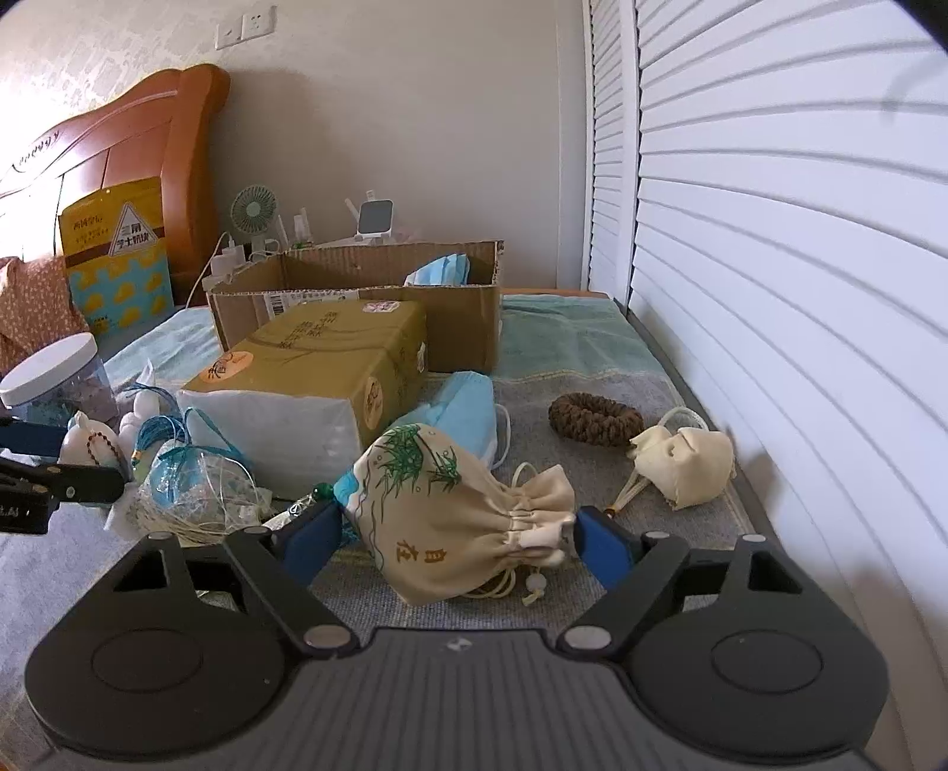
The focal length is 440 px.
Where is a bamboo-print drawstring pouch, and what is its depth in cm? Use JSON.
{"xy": [450, 509], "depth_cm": 13.2}
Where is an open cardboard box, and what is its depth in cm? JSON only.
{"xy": [463, 320], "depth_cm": 28.2}
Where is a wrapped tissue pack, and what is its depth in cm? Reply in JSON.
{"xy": [313, 379], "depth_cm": 17.7}
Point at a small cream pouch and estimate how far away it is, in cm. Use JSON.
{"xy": [687, 463], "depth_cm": 16.6}
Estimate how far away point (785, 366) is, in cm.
17.3
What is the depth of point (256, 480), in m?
0.191
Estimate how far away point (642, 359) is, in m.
0.311
